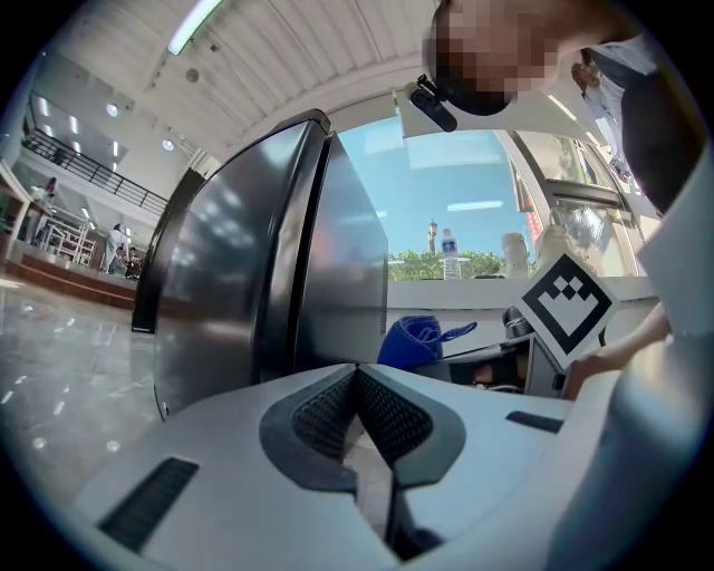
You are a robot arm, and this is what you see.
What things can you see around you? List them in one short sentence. I can see a shiny metal fridge, a window, a water bottle, a blue fabric item, a patterned marker and people.
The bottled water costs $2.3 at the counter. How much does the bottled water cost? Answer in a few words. It costs $2.3
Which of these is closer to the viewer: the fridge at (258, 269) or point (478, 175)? the fridge at (258, 269)
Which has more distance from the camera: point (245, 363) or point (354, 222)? point (354, 222)
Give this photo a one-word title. Indoors
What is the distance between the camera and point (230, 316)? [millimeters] approximately 117 mm
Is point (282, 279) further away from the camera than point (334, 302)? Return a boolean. false
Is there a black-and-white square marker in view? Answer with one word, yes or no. Yes
